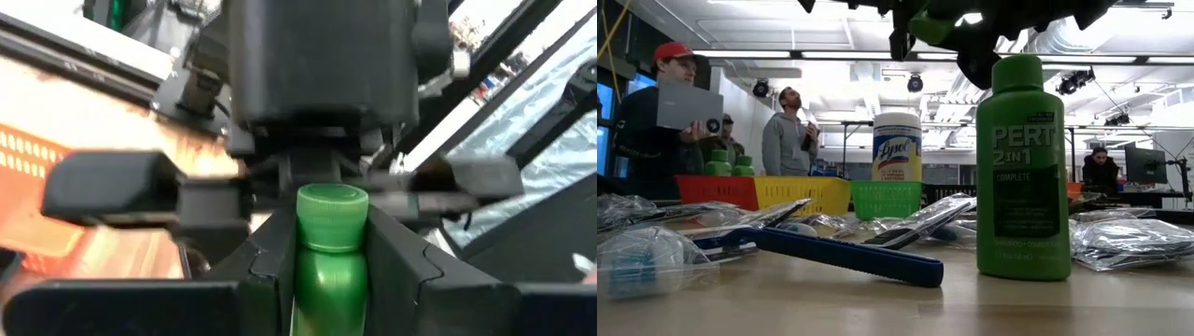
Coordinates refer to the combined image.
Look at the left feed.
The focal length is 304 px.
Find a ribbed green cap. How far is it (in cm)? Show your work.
Location: (328, 210)
Opposite edges: (297, 214), (365, 221)
Apparent size = sqrt((365 - 297)^2 + (221 - 214)^2) = 68 px
Real size: about 2.0 cm
Distance = focal length * real size / apparent size = 304 * 2.0 / 68 = 8.9 cm
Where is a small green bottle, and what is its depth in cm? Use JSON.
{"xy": [328, 270], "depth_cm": 8.4}
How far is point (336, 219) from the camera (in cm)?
8.5
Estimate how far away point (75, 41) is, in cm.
50.0
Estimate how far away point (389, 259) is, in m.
0.075
